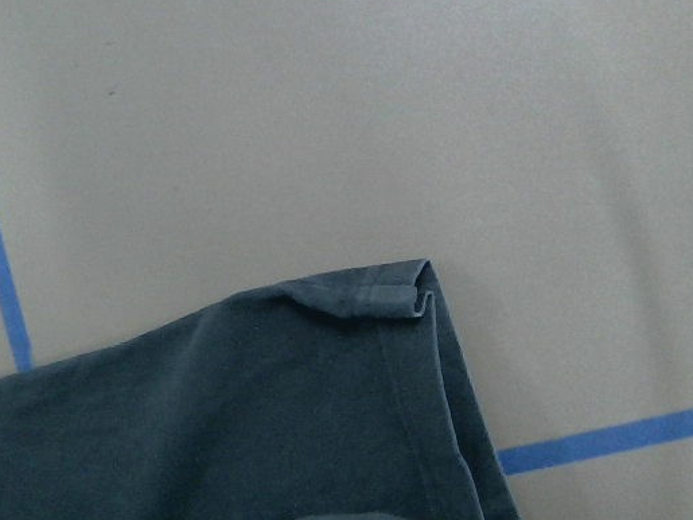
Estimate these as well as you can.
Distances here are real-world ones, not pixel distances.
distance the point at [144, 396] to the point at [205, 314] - 4.3 centimeters
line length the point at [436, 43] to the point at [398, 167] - 5.0 centimeters
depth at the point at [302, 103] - 24.6 centimeters
